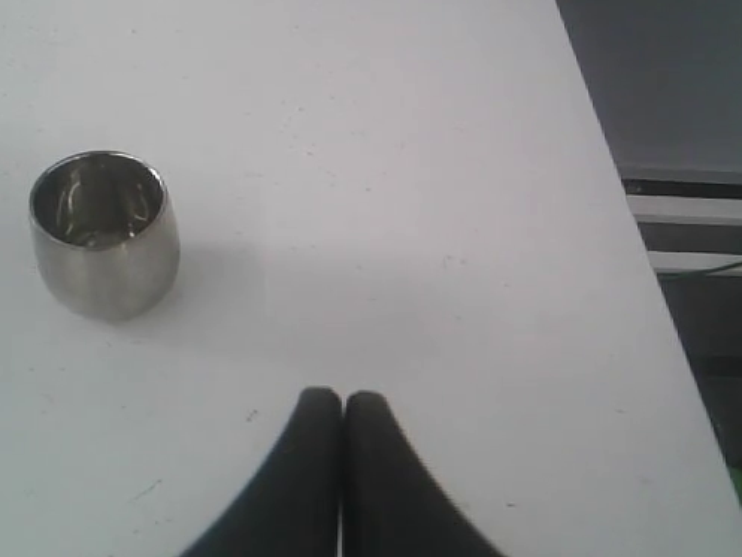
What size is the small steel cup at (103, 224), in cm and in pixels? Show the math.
Physical size: about 9.1 cm
Edge pixels: (91, 153), (119, 319)
Size in the image = sqrt((119 - 91)^2 + (319 - 153)^2) = 168 px
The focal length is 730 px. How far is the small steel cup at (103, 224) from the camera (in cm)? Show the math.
Distance from the camera = focal length * physical size / size in the image = 730 * 9.1 / 168 = 39.5 cm
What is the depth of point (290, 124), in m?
0.536
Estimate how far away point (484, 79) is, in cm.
59.0
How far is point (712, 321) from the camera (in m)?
1.480
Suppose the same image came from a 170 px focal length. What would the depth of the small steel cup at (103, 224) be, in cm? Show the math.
Distance from the camera = focal length * physical size / size in the image = 170 * 9.1 / 168 = 9.2 cm
